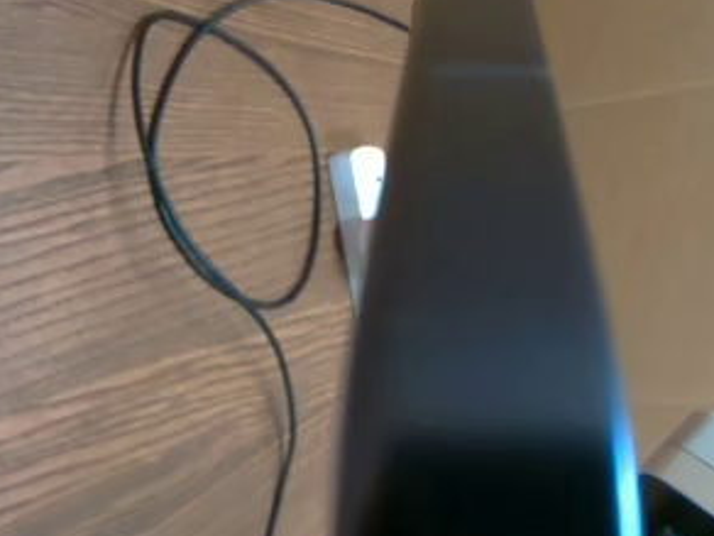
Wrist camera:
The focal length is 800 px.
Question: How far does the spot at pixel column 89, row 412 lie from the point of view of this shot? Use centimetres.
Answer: 45.1

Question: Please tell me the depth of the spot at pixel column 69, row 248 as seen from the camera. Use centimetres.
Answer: 45.2

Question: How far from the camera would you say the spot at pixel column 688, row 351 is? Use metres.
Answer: 0.921

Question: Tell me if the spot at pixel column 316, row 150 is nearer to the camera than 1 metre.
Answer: Yes.

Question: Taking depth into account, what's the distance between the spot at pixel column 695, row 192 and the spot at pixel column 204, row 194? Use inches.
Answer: 24.2

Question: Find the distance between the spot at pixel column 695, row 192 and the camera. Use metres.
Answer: 0.898

